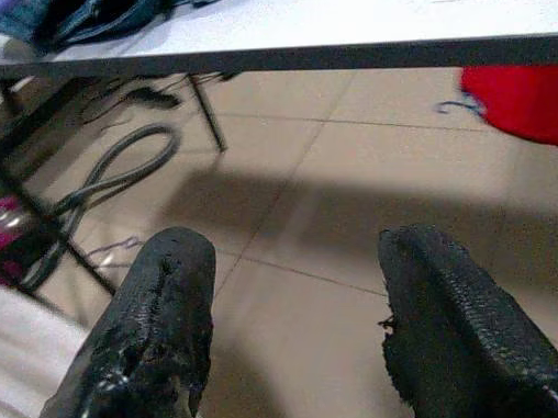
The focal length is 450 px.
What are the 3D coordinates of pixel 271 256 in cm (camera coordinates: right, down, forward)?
(-2.0, 12.0, 112.0)

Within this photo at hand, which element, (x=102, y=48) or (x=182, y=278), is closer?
(x=182, y=278)

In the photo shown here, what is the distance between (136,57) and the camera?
0.387 m

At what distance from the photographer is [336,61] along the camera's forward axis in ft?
0.994

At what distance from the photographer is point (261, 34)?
33.9 centimetres

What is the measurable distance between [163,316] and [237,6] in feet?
1.253

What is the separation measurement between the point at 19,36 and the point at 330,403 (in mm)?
776

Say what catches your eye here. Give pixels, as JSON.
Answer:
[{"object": "grey hose", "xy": [126, 171]}]

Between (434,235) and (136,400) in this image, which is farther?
(434,235)

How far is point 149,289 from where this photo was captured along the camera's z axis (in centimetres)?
6.9

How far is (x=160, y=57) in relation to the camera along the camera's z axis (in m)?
0.375

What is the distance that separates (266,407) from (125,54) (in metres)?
0.726

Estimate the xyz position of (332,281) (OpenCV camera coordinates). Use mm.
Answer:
(121, 167, 1019)

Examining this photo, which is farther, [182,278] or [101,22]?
[101,22]

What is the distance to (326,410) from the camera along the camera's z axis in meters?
0.847

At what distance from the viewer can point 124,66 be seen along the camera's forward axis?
401 mm

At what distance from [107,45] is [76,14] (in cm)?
3.6

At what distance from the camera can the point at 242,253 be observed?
3.781 ft
